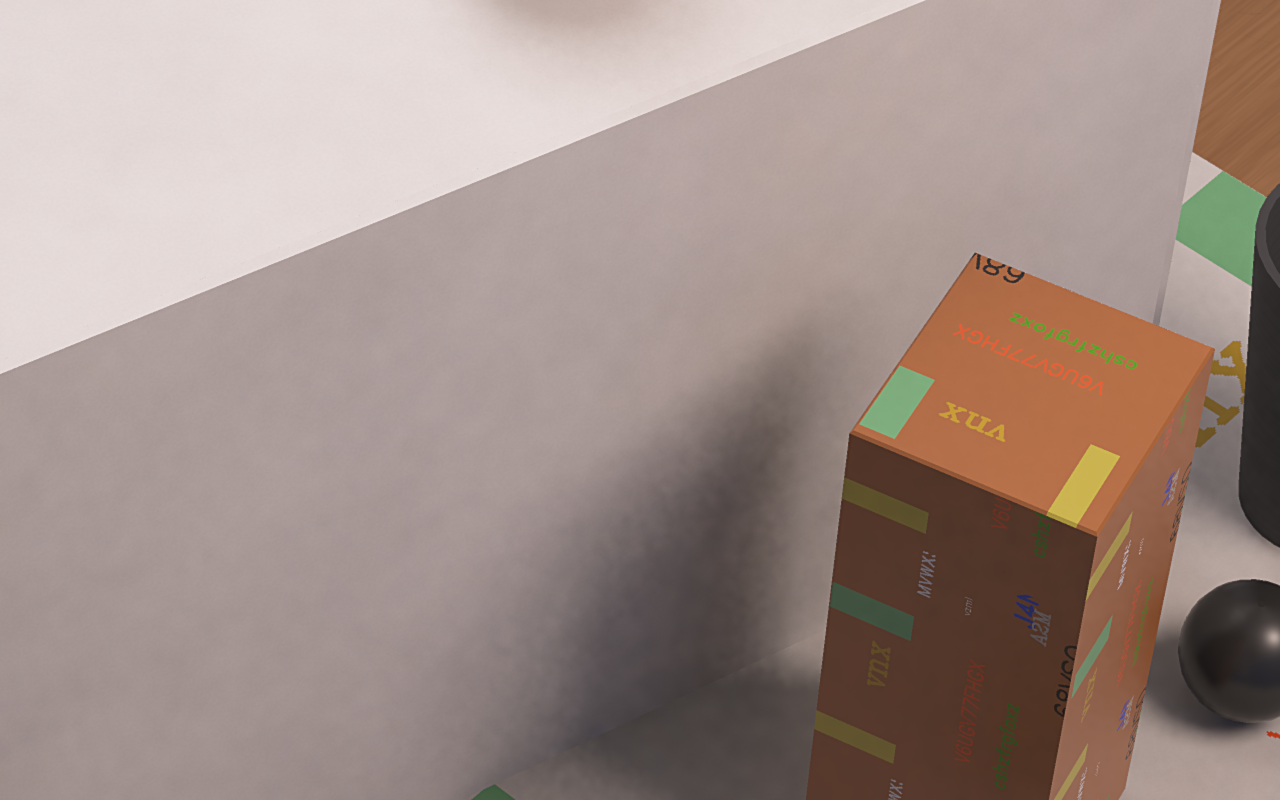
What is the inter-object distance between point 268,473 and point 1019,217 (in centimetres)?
24.4

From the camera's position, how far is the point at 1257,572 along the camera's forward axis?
1.360 metres

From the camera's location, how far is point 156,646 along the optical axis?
45.46 inches

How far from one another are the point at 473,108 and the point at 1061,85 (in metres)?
0.186

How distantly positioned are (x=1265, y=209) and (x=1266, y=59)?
1.300 m

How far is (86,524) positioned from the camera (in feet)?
3.626

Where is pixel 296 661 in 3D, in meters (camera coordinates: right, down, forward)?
(-0.093, 0.071, 1.194)

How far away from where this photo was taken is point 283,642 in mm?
1185

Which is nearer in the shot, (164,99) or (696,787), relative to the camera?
(164,99)

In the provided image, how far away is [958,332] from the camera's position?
1.160 meters

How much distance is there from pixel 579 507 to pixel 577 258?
101mm

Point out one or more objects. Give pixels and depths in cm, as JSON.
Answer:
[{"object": "ball", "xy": [1234, 650], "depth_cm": 129.0}]

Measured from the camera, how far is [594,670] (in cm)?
128.0

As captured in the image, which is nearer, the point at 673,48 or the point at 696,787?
the point at 673,48

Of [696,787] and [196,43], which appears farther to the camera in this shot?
[696,787]

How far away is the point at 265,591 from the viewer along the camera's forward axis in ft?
3.824

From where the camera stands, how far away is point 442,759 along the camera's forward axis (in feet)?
4.154

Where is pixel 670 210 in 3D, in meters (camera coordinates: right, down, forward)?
(0.008, -0.050, 1.154)
